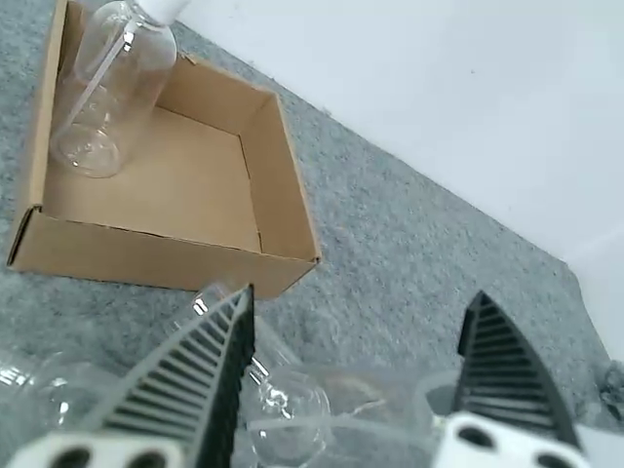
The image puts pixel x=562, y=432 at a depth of 7.5 cm.
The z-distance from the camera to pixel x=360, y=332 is 36.5 cm.
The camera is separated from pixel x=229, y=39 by 48.1 cm.
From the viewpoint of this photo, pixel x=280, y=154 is 35.7 cm away.
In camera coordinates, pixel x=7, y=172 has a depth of 25.5 cm.
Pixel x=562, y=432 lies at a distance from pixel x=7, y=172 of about 29.2 cm.
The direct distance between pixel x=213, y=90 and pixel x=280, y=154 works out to 7.7 cm.
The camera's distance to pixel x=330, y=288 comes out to 37.3 cm.
